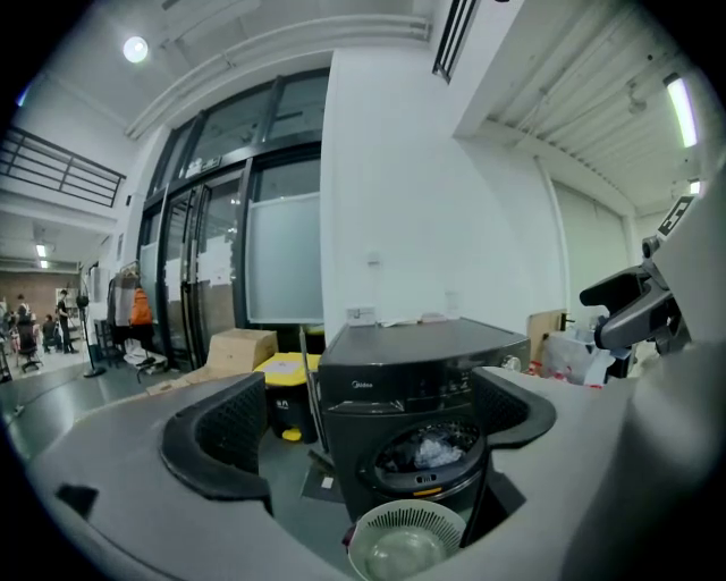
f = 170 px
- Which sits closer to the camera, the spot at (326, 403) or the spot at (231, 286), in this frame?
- The spot at (326, 403).
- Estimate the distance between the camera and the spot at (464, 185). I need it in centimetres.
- 116.1 centimeters.
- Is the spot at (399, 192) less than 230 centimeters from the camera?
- Yes.
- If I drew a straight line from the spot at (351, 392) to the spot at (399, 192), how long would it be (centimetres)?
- 128.8 centimeters.
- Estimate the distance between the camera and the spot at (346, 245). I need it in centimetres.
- 117.6 centimeters.
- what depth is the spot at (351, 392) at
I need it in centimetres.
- 36.1 centimeters.
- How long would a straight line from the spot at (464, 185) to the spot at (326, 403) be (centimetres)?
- 163.9 centimeters.
